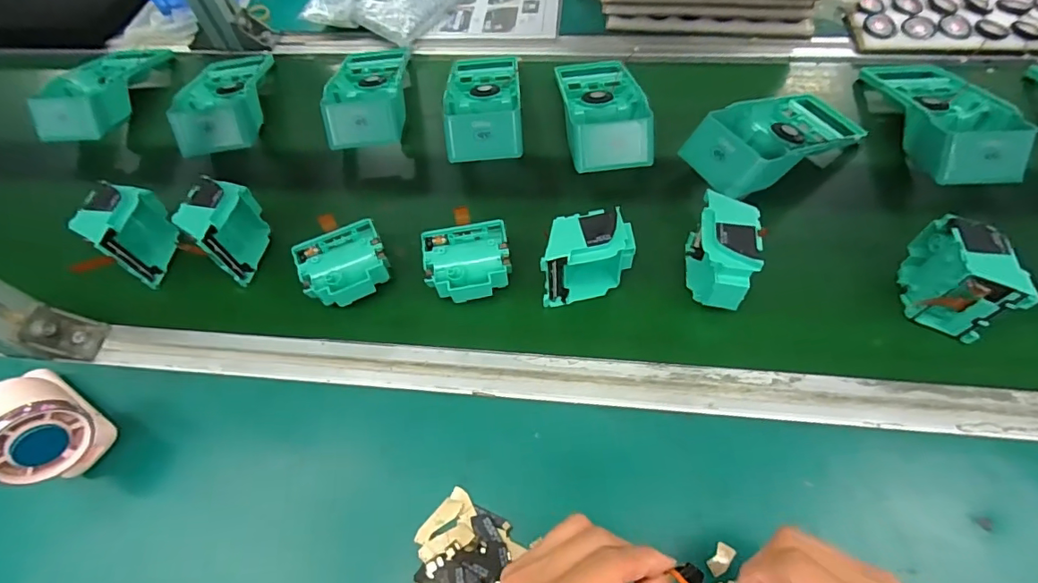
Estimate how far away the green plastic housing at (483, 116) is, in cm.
56.1
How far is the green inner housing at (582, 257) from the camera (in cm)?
42.3
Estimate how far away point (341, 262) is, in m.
0.431
